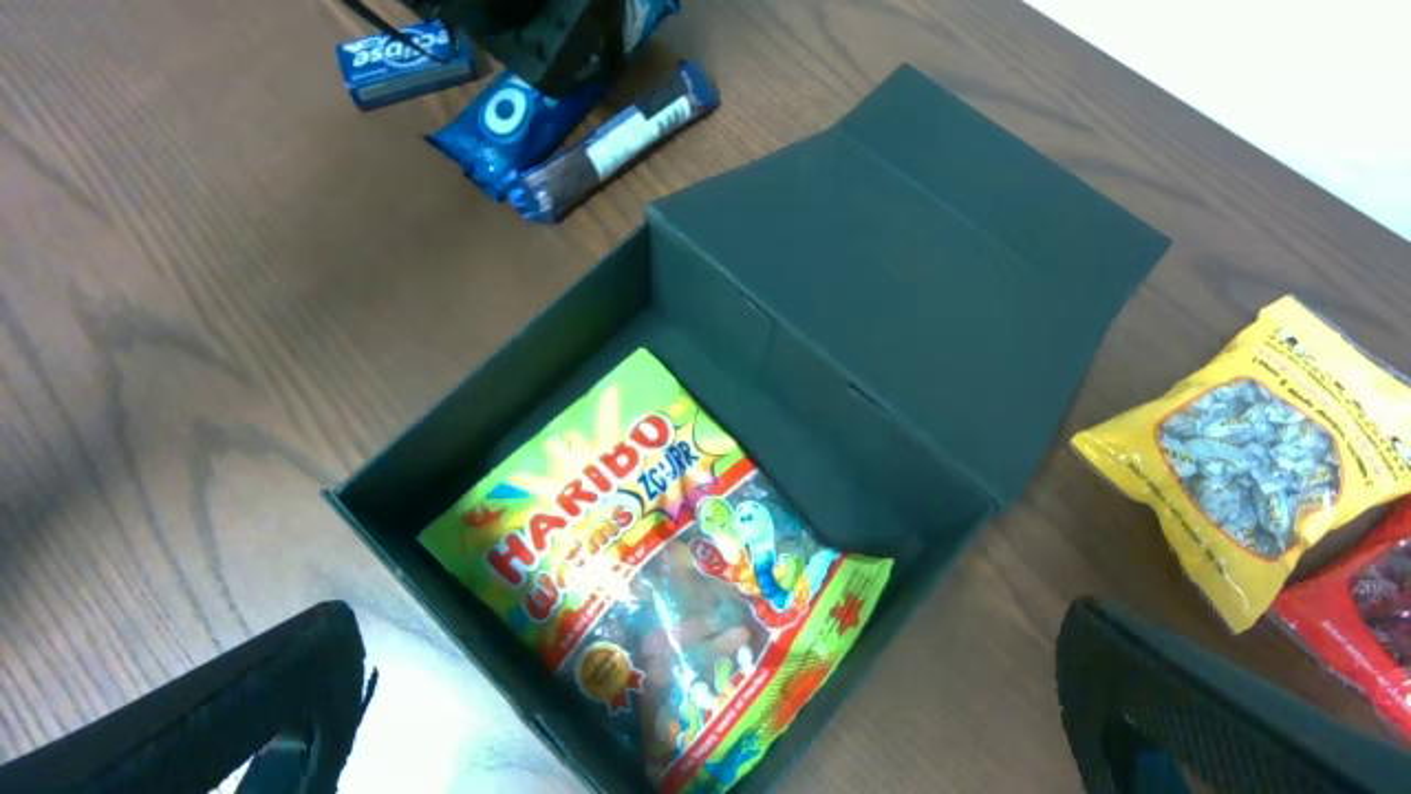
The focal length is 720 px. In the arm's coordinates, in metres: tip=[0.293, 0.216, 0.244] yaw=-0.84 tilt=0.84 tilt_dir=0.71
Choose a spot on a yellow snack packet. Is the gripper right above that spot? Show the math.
Yellow snack packet: pixel (1262, 453)
Going straight down, the gripper lands at: (688, 690)
Error right in the image ≈ 0.278 m
Error up in the image ≈ 0.108 m
Image right, in the arm's axes = (cos(yaw), sin(yaw)) = (cos(-0.84), sin(-0.84)) = (0.667, -0.745)
Image up, in the arm's axes = (-sin(yaw), cos(yaw)) = (0.745, 0.667)
Move = error right · image right + error up · image up = 0.278 · (0.667, -0.745) + 0.108 · (0.745, 0.667) = (0.266, -0.135) m
New position = tip + move = (0.293, 0.216) + (0.266, -0.135) = (0.559, 0.081) m
Length of the move = √(0.266² + (-0.135)²) = 0.298 m
Lined up (within 0.02 m)? 0.298 ≥ 0.02, so no
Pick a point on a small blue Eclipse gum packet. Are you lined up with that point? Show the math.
Small blue Eclipse gum packet: pixel (393, 73)
Going straight down, the gripper lands at: (688, 690)
Error right in the image ≈ -0.182 m
Error up in the image ≈ 0.341 m
Image right, in the arm's axes = (cos(yaw), sin(yaw)) = (cos(-0.84), sin(-0.84)) = (0.667, -0.745)
Image up, in the arm's axes = (-sin(yaw), cos(yaw)) = (0.745, 0.667)
Move = error right · image right + error up · image up = -0.182 · (0.667, -0.745) + 0.341 · (0.745, 0.667) = (0.133, 0.363) m
New position = tip + move = (0.293, 0.216) + (0.133, 0.363) = (0.426, 0.579) m
Length of the move = √(0.133² + 0.363²) = 0.387 m
Lined up (within 0.02 m)? 0.387 ≥ 0.02, so no
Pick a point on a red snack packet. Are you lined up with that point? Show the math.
Red snack packet: pixel (1345, 609)
Going straight down, the gripper lands at: (688, 690)
Error right in the image ≈ 0.300 m
Error up in the image ≈ 0.036 m
Image right, in the arm's axes = (cos(yaw), sin(yaw)) = (cos(-0.84), sin(-0.84)) = (0.667, -0.745)
Image up, in the arm's axes = (-sin(yaw), cos(yaw)) = (0.745, 0.667)
Move = error right · image right + error up · image up = 0.300 · (0.667, -0.745) + 0.036 · (0.745, 0.667) = (0.227, -0.199) m
New position = tip + move = (0.293, 0.216) + (0.227, -0.199) = (0.520, 0.017) m
Length of the move = √(0.227² + (-0.199)²) = 0.302 m
Lined up (within 0.02 m)? 0.302 ≥ 0.02, so no
